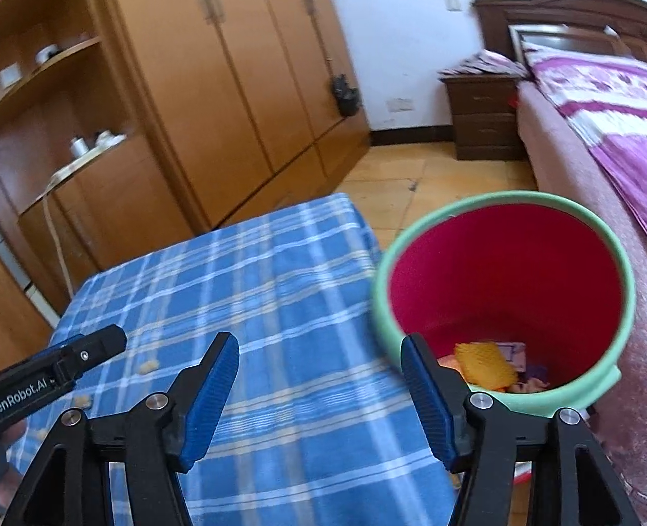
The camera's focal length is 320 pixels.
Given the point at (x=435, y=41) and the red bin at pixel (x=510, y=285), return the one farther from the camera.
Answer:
The point at (x=435, y=41)
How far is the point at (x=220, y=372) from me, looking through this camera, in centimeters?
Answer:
9.7 cm
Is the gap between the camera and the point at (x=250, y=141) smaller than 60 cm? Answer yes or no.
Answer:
No
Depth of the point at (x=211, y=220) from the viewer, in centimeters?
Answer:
104.0 cm
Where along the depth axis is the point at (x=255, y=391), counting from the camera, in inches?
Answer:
10.0 in
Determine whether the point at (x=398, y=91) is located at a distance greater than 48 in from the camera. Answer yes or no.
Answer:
Yes
